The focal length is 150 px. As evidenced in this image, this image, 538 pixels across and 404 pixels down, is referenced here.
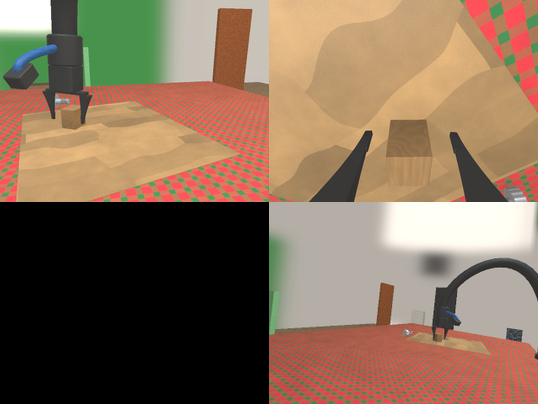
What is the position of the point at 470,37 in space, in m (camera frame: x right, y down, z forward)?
(0.046, -0.043, 0.103)

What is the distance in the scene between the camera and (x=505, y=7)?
0.093 metres

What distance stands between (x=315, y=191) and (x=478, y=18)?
269 mm

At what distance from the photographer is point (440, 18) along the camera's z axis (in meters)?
0.097

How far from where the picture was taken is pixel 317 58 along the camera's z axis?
0.114m

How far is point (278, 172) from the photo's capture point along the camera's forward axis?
0.631ft

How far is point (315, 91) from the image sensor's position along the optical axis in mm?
129

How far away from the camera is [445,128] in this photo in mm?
150

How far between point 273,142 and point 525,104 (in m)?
0.244

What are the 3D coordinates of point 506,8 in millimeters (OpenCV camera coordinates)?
(65, -58, 94)

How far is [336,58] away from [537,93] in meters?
0.165

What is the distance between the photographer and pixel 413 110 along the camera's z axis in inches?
5.44

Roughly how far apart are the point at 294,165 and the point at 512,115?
238 mm

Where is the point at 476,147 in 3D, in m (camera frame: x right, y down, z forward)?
(0.079, 0.050, 0.164)

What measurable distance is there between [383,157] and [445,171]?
0.078 meters

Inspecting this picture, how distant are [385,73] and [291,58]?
0.221 ft

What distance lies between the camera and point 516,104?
0.133 m

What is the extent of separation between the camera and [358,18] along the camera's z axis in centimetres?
9.8
